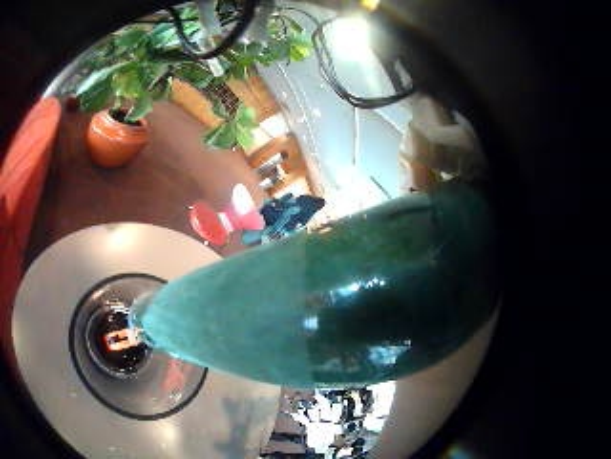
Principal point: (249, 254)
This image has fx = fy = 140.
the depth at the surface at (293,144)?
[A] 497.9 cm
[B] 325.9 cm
[A]
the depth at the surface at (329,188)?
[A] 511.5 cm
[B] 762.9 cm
[A]
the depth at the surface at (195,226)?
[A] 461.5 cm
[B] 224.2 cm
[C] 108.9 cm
[C]
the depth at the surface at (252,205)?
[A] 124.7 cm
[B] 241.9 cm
[A]
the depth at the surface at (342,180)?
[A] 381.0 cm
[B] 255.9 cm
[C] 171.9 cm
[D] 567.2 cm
[A]
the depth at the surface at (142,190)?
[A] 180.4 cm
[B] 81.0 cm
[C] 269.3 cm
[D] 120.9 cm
[D]
